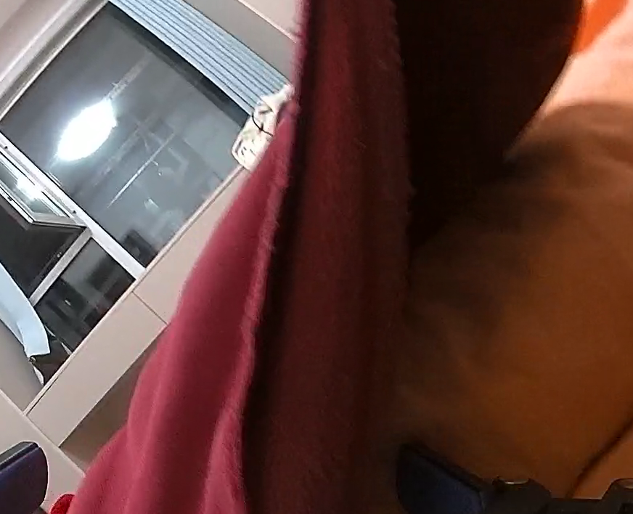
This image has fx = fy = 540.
Input: The point at 276,45 is how far from the point at 140,287? In m, please.
Output: approx. 1.16 m
Input: Which one's further back, the point at 570,488 or the point at 140,287?
Output: the point at 140,287
Input: Please report the distance between the lens and the point at 70,379. In m, please.
Output: approx. 1.95 m
Input: depth from camera for the point at 276,45
In m, please.
Output: approx. 2.22 m
